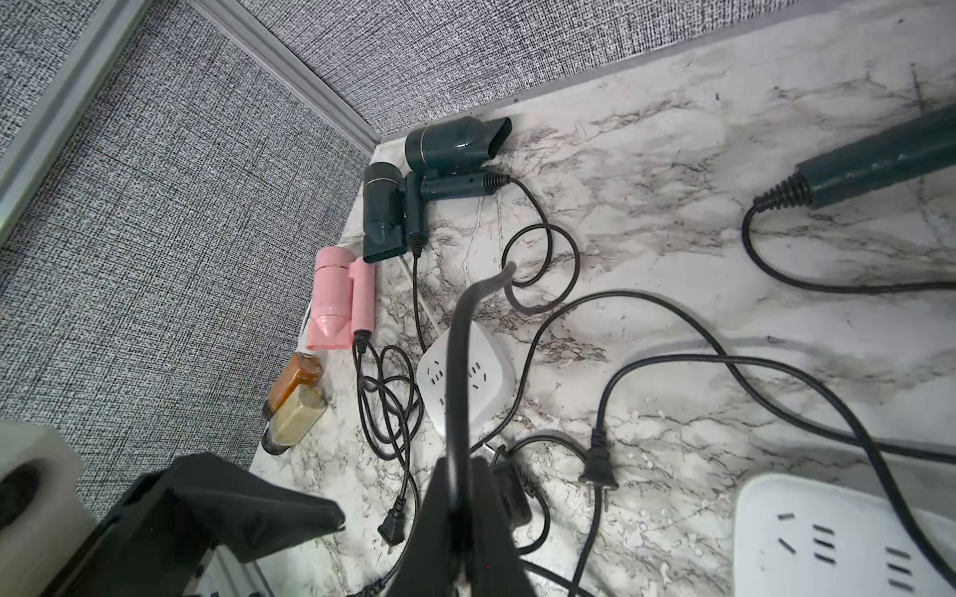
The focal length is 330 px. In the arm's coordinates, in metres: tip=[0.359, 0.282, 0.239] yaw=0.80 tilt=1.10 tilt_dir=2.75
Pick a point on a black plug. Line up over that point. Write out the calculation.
Black plug: at (393, 525)
Where the gripper would land: (467, 480)
Gap right in the image ~ -0.252 m
Gap up in the image ~ -0.035 m
Image right, in the arm's axes = (cos(yaw), sin(yaw)) = (cos(0.80), sin(0.80)) = (0.697, 0.717)
Image up, in the arm's axes = (-sin(yaw), cos(yaw)) = (-0.717, 0.697)
Move = gap right * image right + gap up * image up = -0.252 * (0.697, 0.717) + (-0.035) * (-0.717, 0.697) = (-0.151, -0.205) m
Target = tip + move = (0.359, 0.282) + (-0.151, -0.205) = (0.208, 0.077) m
Length of the move = sqrt((-0.151)**2 + (-0.205)**2) = 0.255 m
Lined up before the move (within 0.02 m)? 0.255 >= 0.02, so no
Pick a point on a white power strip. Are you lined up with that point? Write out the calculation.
White power strip: at (489, 367)
Where the gripper would land: (467, 480)
Gap right in the image ~ -0.114 m, after correcting for the viewing angle (in raw pixels, the point is right of the landing spot)
Gap up in the image ~ 0.099 m
Image right, in the arm's axes = (cos(yaw), sin(yaw)) = (cos(0.80), sin(0.80)) = (0.697, 0.717)
Image up, in the arm's axes = (-sin(yaw), cos(yaw)) = (-0.717, 0.697)
Move = gap right * image right + gap up * image up = -0.114 * (0.697, 0.717) + 0.099 * (-0.717, 0.697) = (-0.150, -0.013) m
Target = tip + move = (0.359, 0.282) + (-0.150, -0.013) = (0.209, 0.269) m
Length of the move = sqrt((-0.150)**2 + (-0.013)**2) = 0.151 m
Lined up (within 0.02 m)? 0.151 >= 0.02, so no
